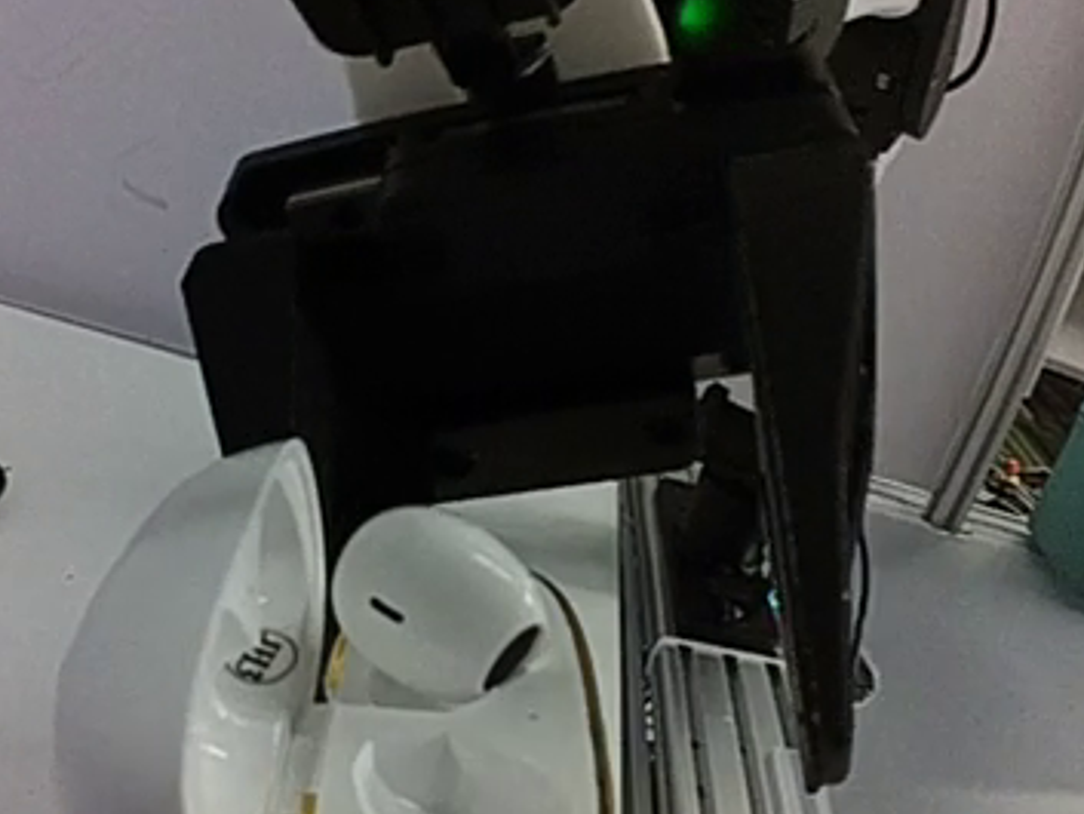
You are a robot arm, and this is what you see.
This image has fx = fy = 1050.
check: width of the white earbud @ (437, 600) < 1.6 in? Yes.
How much distance separates the camera from the lid @ (191, 661)? 2.9 in.
How far does the camera sit from the white earbud @ (437, 600)? 3.4 in.
